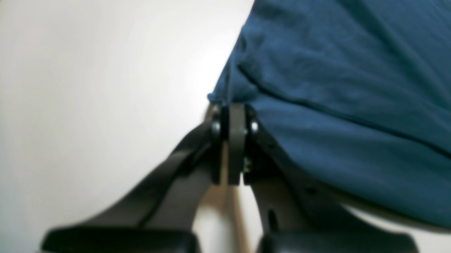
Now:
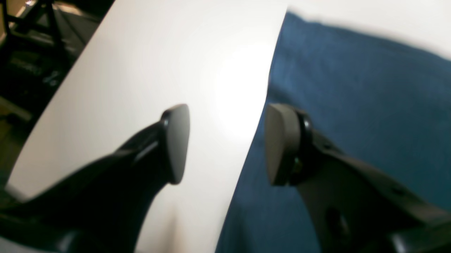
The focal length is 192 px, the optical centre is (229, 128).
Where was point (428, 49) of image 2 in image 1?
out of view
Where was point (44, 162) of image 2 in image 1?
out of view
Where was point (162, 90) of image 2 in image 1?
[67, 125]
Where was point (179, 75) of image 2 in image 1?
[100, 97]
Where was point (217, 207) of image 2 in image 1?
out of view
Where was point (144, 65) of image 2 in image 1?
[35, 77]
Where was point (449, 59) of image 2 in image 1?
out of view
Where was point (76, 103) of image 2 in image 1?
out of view
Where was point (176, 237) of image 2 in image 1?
out of view
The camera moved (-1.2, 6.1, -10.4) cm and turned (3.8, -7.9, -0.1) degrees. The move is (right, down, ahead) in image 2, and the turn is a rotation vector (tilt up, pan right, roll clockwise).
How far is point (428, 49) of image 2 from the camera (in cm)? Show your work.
In image 1: out of view, so can't triangulate
Depth by eye ~ 24.1 cm
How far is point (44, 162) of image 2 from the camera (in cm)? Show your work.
In image 1: out of view, so can't triangulate
Depth by eye ~ 25.2 cm
